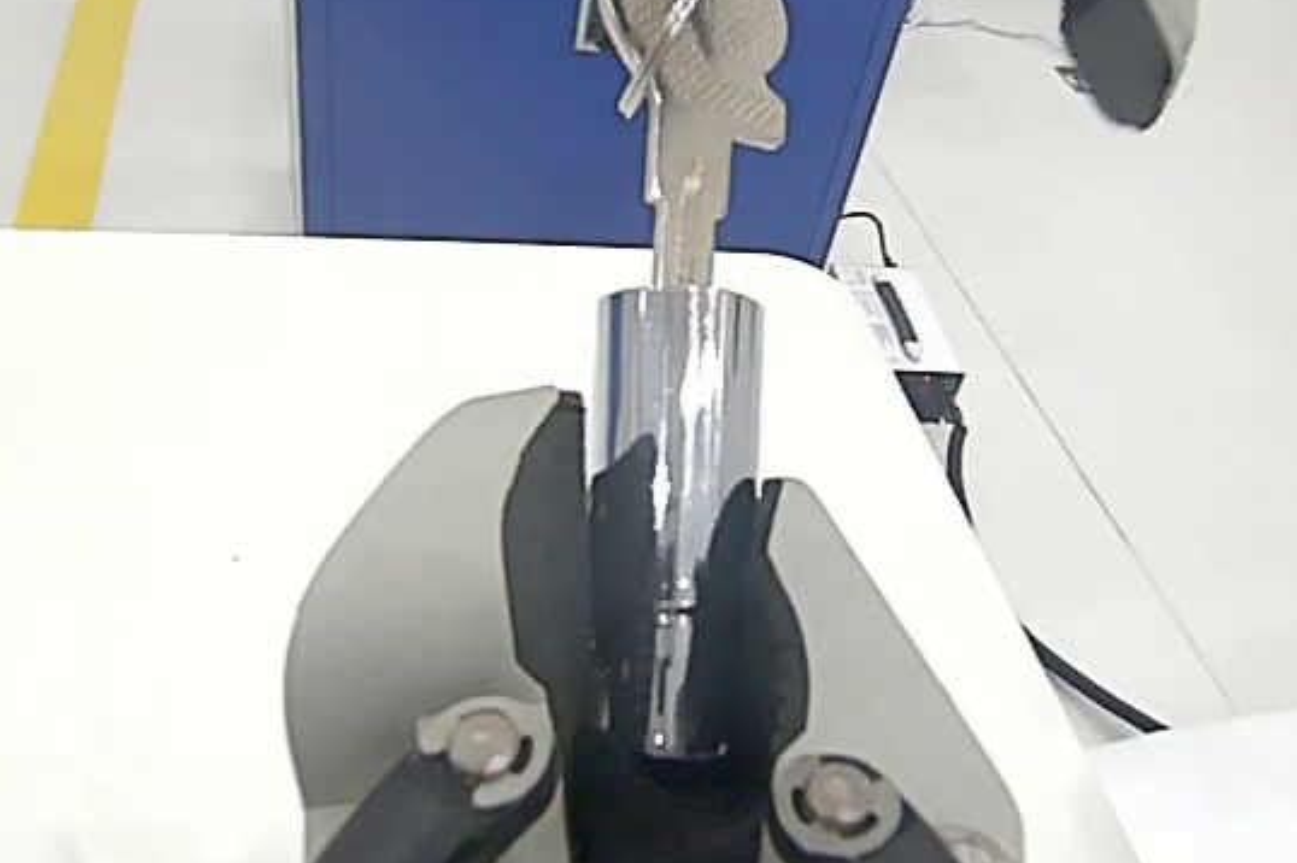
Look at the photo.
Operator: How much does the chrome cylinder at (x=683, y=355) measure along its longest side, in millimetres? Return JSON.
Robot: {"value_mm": 48}
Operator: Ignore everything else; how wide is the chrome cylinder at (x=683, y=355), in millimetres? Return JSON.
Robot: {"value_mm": 16}
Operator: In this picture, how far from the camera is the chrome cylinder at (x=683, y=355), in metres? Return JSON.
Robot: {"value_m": 0.121}
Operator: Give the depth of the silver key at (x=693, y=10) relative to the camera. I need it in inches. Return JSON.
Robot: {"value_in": 5.0}
